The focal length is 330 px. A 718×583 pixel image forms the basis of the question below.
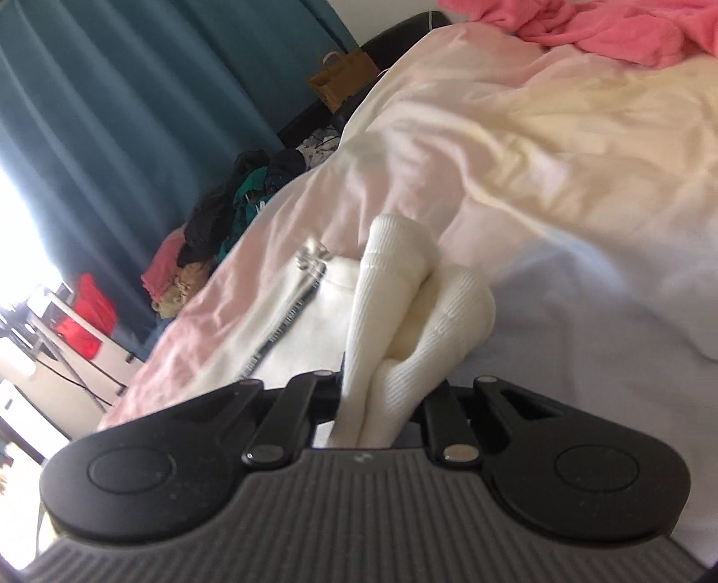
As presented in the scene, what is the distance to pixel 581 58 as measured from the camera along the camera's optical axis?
306mm

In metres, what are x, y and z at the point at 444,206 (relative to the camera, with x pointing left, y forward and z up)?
(-0.068, 0.286, 0.067)

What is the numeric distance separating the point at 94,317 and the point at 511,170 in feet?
4.195

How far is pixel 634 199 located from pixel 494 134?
0.163 meters

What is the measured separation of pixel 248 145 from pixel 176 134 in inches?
13.59

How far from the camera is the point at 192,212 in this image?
1.293 meters

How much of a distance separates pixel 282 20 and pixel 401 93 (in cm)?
137.8

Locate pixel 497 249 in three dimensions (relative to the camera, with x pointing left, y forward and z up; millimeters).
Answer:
(-94, 227, 24)

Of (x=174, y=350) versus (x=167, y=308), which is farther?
(x=167, y=308)

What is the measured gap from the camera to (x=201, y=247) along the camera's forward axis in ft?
3.442

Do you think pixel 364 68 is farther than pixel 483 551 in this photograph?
Yes

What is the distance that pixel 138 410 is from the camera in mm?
351

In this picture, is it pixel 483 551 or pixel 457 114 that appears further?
pixel 457 114

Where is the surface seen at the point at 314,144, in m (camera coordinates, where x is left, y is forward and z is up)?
(0.213, 1.276, 0.563)

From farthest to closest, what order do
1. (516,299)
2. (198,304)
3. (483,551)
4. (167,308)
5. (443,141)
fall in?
(167,308)
(198,304)
(443,141)
(516,299)
(483,551)

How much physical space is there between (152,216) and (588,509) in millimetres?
1588

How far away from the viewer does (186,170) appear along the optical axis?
126.3cm

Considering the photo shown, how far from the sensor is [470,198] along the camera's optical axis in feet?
0.898

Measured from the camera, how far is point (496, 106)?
0.333 metres

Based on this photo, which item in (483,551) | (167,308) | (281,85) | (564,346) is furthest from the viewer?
(281,85)

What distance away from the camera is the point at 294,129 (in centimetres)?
140.4

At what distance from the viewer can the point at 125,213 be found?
3.841ft

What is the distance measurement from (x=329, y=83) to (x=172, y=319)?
111.1 centimetres
